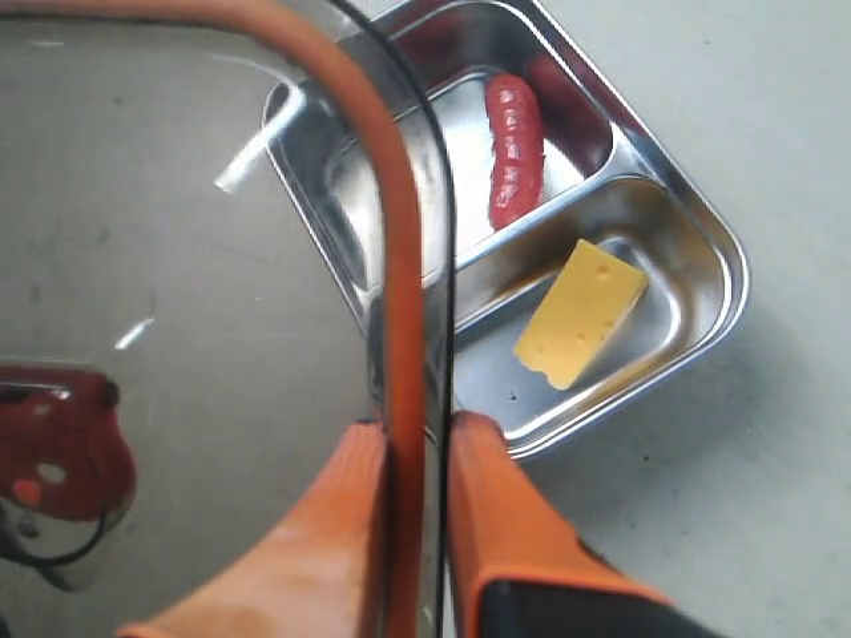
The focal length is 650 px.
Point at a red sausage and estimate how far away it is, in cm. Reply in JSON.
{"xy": [512, 109], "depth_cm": 35.0}
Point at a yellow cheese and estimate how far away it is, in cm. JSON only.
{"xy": [592, 295], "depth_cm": 29.5}
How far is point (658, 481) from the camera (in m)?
0.298
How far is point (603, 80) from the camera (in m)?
0.295
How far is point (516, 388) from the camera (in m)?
0.321
